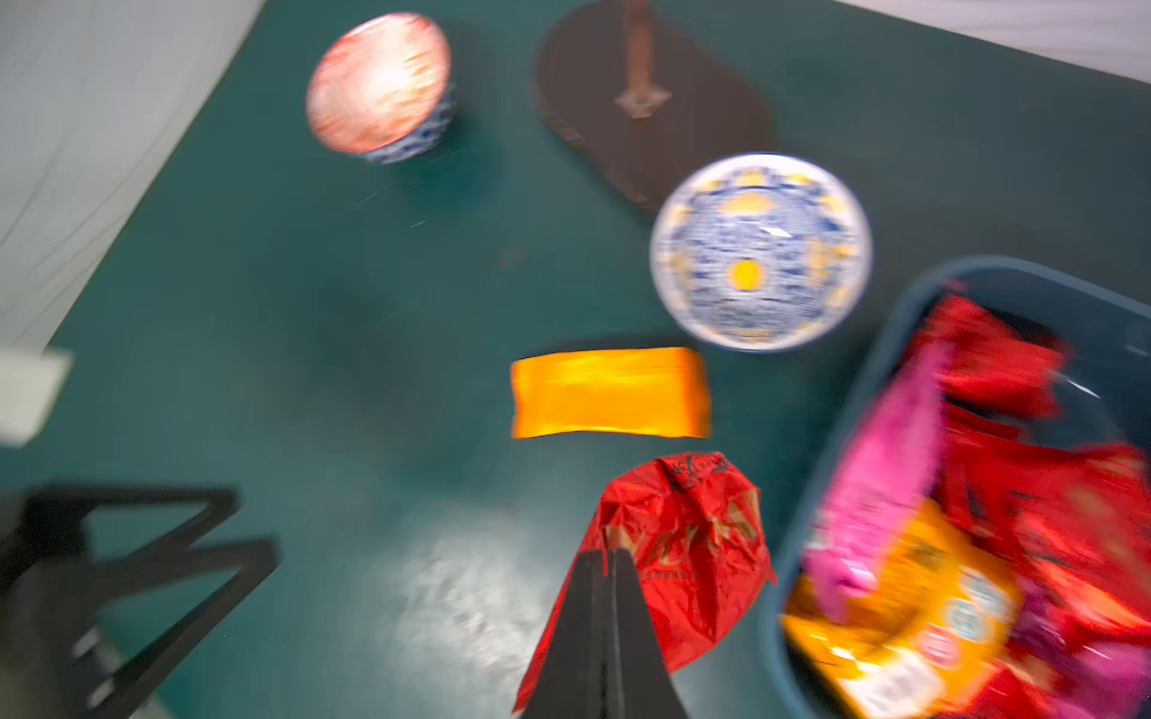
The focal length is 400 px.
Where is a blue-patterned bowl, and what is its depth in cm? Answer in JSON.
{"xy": [761, 235], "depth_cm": 27.8}
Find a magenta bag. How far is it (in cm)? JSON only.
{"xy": [885, 475], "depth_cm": 19.2}
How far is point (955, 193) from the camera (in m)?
0.290
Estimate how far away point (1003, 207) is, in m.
0.282
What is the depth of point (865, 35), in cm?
32.8
